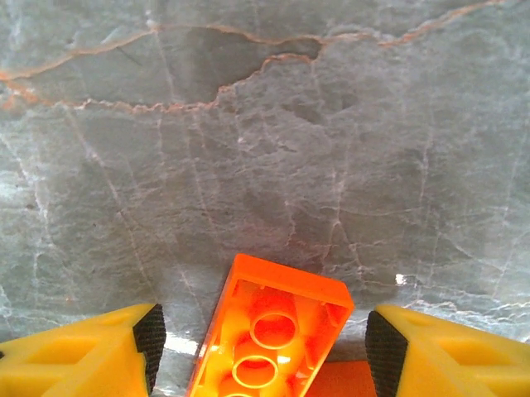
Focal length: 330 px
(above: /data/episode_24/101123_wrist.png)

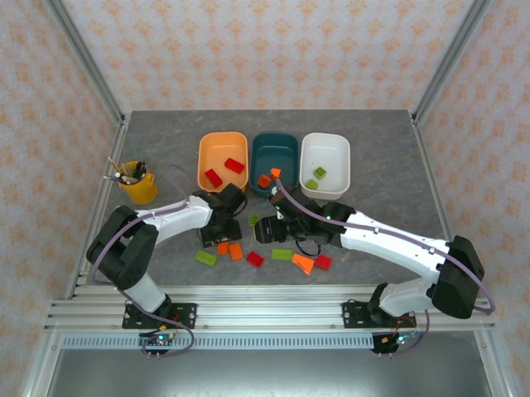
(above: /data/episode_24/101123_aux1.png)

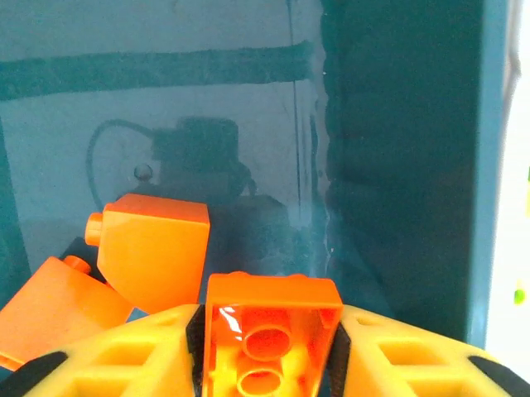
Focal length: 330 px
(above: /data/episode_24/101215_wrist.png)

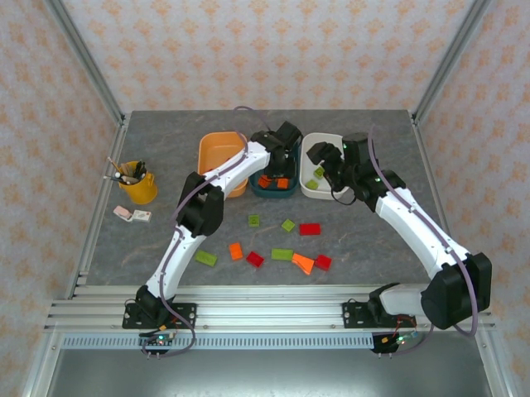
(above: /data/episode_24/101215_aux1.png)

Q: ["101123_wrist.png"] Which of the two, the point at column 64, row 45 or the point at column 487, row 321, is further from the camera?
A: The point at column 487, row 321.
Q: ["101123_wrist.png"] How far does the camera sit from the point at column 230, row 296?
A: 8.5 cm.
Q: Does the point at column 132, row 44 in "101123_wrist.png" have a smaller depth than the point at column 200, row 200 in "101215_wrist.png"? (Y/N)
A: Y.
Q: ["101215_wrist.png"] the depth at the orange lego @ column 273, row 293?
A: 7.7 cm.
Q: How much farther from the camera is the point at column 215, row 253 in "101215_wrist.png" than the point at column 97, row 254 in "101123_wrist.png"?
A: 3.4 cm.
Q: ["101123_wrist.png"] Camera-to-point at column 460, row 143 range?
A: 8.1 cm.
